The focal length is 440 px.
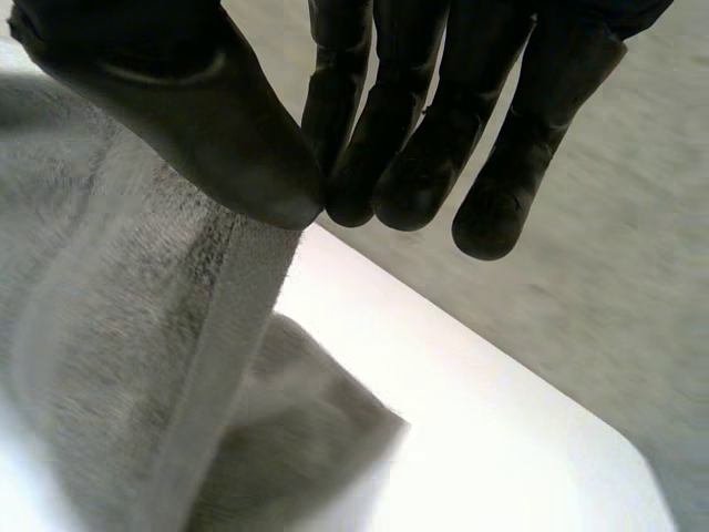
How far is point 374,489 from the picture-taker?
0.295 metres

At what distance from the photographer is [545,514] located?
0.363 metres

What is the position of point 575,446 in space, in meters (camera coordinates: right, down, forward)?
(0.262, 0.214, 0.504)

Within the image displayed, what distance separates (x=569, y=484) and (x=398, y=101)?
1.452 ft

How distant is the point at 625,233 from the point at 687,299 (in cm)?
11.6

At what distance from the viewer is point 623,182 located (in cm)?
56.8

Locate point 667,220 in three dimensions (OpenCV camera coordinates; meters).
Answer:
(0.409, -0.055, 0.558)

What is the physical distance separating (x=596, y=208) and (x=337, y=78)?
561mm

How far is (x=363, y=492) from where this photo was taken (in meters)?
0.288

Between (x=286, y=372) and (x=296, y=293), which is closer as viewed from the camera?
(x=286, y=372)

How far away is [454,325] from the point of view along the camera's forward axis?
65.4cm

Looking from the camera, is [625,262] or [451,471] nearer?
[451,471]

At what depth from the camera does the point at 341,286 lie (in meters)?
0.569

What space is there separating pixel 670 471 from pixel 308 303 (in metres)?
0.570

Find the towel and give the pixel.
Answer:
(112, 333)

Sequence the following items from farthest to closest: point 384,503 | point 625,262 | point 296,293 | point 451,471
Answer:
point 625,262
point 296,293
point 451,471
point 384,503

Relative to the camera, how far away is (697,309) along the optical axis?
564mm

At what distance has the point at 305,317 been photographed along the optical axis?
450 millimetres
